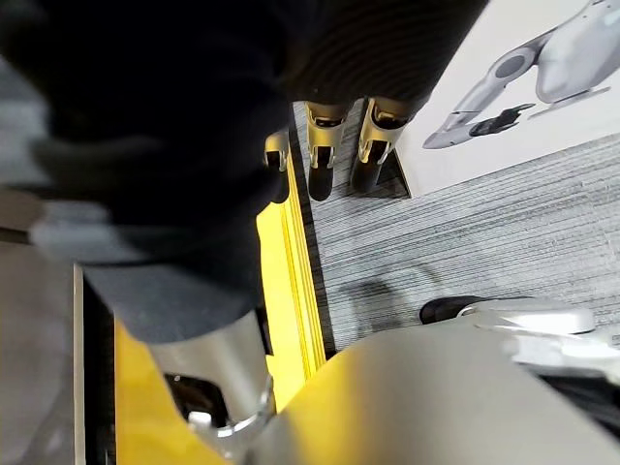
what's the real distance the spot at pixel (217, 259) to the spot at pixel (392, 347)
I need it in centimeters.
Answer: 9.0 cm
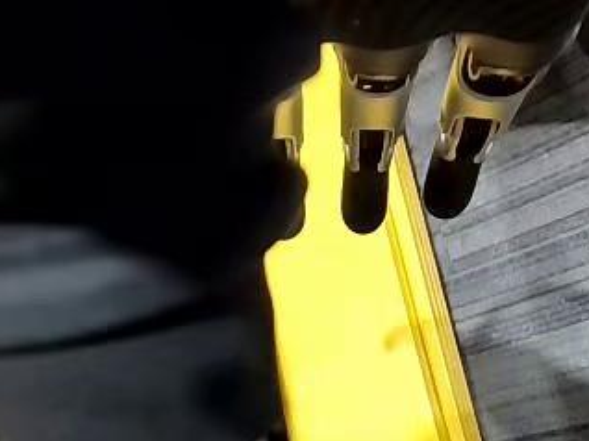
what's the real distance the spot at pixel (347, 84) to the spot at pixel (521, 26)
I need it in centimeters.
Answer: 5.7 cm
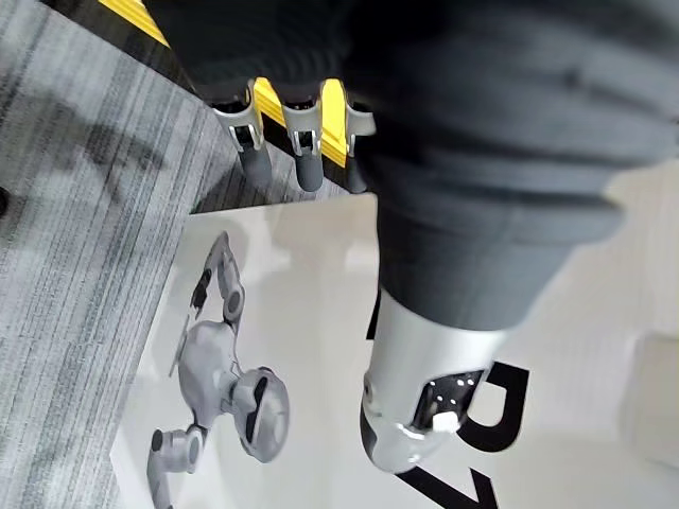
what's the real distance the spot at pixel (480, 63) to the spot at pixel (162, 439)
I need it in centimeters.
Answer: 49.1 cm
